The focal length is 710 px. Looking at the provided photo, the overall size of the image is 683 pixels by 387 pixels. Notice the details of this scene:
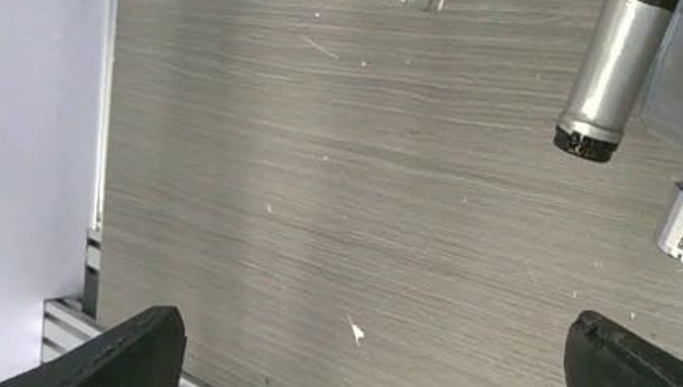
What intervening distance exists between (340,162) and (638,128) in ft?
0.685

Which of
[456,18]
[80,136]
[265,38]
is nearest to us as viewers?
[456,18]

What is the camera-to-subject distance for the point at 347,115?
0.503 m

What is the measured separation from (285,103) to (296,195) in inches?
2.73

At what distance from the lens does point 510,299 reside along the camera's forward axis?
0.428 m

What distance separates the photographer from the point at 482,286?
1.443ft

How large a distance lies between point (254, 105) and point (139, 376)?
17.70 inches

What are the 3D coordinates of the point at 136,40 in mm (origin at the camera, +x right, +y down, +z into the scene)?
(-182, -136, 653)

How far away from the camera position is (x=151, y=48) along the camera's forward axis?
2.100 ft

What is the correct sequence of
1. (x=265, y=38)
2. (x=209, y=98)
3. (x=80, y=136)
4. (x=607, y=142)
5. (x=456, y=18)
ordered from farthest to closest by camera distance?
(x=80, y=136) > (x=209, y=98) > (x=265, y=38) > (x=456, y=18) > (x=607, y=142)

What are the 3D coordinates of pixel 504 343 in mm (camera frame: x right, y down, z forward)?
(102, 94, 431)

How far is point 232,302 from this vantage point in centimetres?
58.7

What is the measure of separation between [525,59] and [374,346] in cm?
22.0

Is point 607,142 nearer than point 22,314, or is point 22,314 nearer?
point 607,142

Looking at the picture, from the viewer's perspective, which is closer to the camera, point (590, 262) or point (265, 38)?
point (590, 262)

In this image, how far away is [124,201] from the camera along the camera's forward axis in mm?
675

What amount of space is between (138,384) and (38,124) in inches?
26.30

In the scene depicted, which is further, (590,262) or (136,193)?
(136,193)

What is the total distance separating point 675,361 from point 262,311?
0.480 meters

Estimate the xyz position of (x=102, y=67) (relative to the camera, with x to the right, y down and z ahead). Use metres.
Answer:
(-0.229, -0.120, 0.701)

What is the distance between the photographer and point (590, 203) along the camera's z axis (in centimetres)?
39.4

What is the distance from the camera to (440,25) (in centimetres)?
45.3

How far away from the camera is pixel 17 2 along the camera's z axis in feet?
2.252
